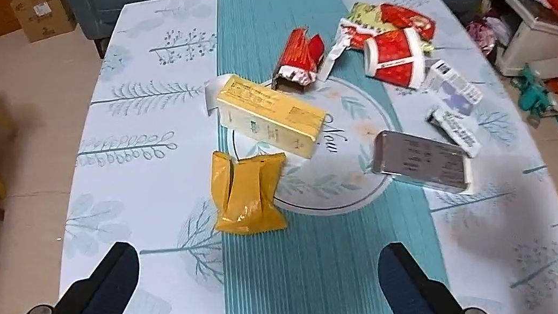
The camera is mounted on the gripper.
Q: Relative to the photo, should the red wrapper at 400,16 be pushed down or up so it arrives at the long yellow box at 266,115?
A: down
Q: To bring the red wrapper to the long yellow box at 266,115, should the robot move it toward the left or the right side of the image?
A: left
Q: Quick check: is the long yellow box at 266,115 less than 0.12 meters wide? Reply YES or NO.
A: YES
